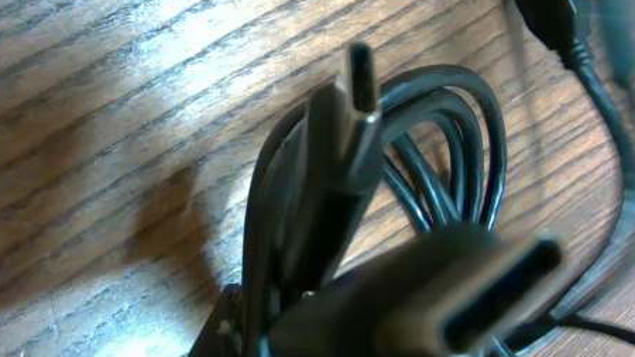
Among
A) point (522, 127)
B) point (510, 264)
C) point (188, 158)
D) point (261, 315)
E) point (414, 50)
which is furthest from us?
point (522, 127)

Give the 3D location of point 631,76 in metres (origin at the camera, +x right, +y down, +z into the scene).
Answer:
(0.127, -0.042, 0.195)

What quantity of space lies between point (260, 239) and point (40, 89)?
2.05 inches

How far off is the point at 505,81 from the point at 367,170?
4.28 inches

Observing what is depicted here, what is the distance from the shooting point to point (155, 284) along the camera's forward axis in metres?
0.107

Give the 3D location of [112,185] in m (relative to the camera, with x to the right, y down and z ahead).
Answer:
(-0.044, 0.002, 0.096)

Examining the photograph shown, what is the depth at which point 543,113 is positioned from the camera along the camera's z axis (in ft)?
0.556

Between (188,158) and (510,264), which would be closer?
(510,264)

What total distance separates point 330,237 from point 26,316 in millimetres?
70

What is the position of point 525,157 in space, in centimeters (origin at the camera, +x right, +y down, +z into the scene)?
(7.3, -0.8, 16.9)

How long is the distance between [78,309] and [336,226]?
0.217 ft

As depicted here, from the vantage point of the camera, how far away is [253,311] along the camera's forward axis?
83 millimetres

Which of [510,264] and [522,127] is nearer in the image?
[510,264]

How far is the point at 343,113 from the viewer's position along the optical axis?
0.066 metres

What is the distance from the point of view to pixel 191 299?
4.42 inches

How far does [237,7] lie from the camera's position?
0.101 meters

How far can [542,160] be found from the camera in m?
0.175

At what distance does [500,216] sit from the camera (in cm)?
16.9

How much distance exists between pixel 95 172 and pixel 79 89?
18 millimetres

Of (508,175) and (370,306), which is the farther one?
(508,175)

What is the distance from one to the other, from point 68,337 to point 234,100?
2.55 inches

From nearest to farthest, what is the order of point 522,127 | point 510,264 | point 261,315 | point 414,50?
point 510,264 < point 261,315 < point 414,50 < point 522,127

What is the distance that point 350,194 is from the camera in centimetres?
6.6
